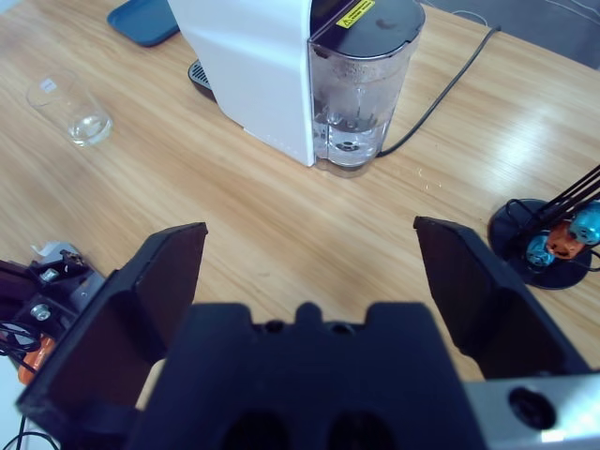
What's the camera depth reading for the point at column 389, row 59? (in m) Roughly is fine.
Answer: Somewhere near 0.22 m.
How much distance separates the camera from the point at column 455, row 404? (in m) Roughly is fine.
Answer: It's roughly 0.04 m from the lens.
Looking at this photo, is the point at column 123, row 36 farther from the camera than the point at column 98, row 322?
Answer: yes
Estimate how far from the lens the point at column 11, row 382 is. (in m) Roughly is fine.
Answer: About 0.29 m from the camera.
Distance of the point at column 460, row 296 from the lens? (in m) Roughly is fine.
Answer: The point at column 460, row 296 sits about 0.09 m away.
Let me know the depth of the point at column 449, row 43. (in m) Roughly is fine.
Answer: I'd say 0.46 m.
